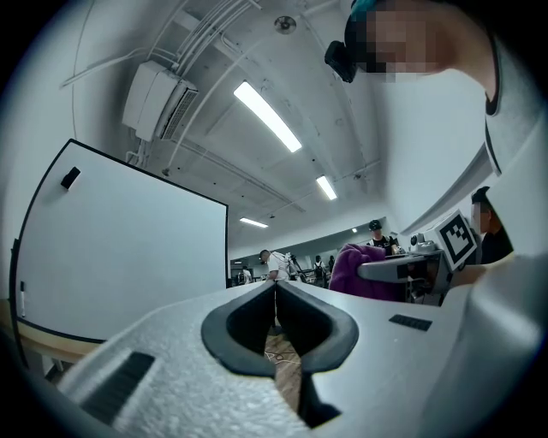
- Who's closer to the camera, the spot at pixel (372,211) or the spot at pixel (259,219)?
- the spot at pixel (372,211)
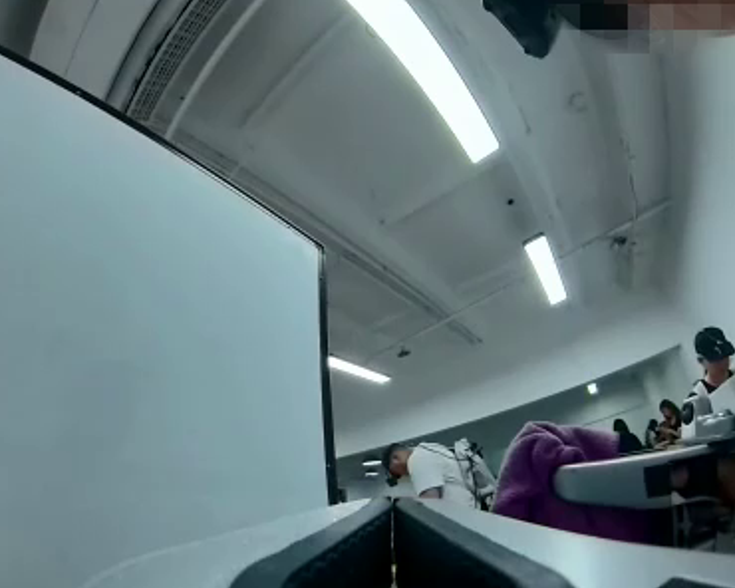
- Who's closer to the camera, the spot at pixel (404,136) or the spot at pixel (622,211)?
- the spot at pixel (404,136)
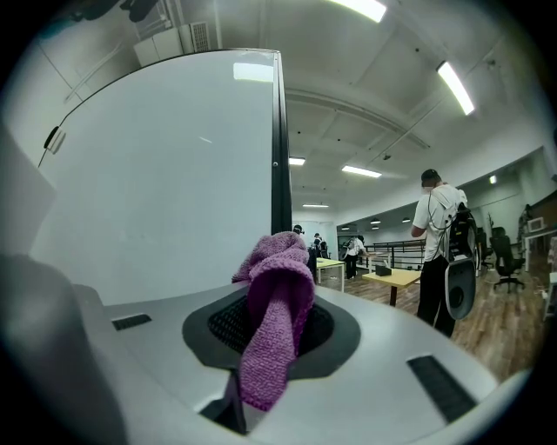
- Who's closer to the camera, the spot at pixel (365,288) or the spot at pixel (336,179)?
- the spot at pixel (365,288)
